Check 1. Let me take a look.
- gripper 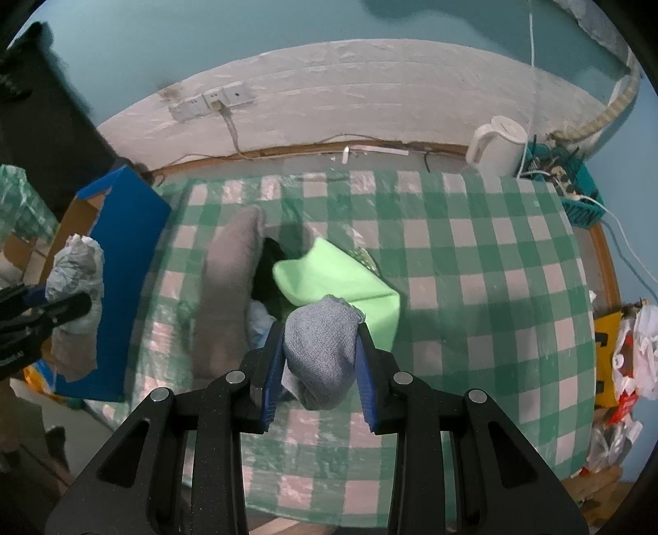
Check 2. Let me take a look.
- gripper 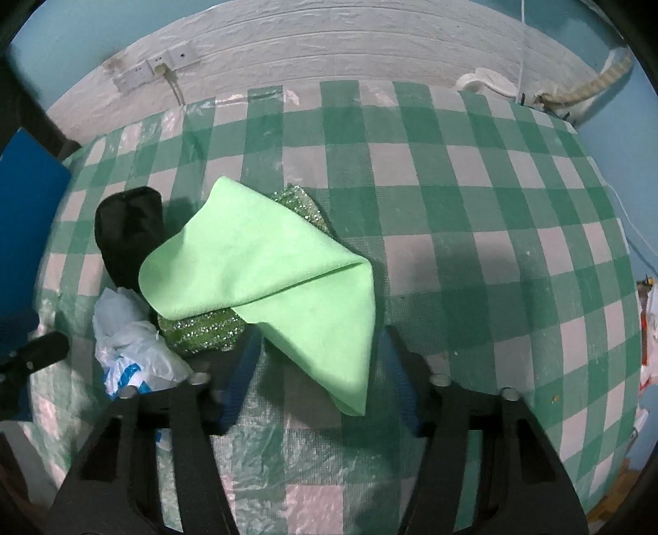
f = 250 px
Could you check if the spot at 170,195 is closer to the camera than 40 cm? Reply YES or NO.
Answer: YES.
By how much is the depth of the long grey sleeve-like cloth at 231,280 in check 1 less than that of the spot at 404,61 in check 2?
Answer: 29.8 cm.
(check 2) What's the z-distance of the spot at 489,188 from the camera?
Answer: Roughly 14.6 cm.
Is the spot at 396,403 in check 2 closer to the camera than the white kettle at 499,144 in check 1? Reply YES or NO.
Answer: YES.
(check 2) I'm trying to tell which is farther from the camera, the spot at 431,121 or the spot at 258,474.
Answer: The spot at 431,121.
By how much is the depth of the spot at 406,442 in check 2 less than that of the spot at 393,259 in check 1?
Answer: 16.9 cm.
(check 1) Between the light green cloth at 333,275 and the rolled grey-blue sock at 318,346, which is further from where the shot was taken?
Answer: The light green cloth.
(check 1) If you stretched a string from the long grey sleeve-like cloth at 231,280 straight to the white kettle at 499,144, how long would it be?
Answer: Roughly 71.6 cm.
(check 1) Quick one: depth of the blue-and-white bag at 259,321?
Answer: Roughly 23.1 cm.
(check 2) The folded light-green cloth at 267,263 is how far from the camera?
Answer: Roughly 12.5 cm.
